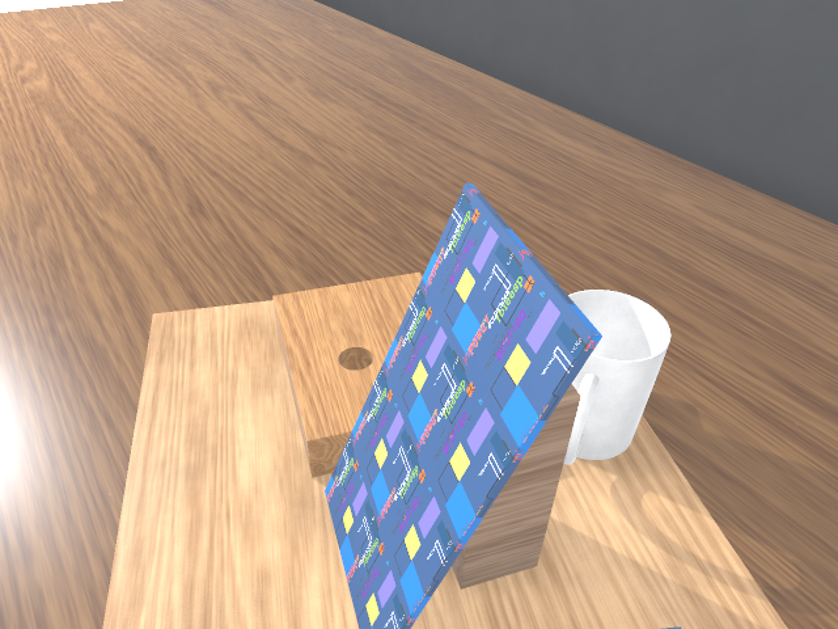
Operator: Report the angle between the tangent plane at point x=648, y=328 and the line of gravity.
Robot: 1 deg
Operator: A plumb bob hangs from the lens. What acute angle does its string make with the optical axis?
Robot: 52 deg
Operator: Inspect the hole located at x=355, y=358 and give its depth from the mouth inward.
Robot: 1.3 centimeters
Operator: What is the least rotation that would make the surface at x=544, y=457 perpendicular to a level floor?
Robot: 0 deg
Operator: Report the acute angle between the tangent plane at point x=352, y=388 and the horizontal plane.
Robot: 0 deg
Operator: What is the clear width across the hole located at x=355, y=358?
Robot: 2.6 centimeters
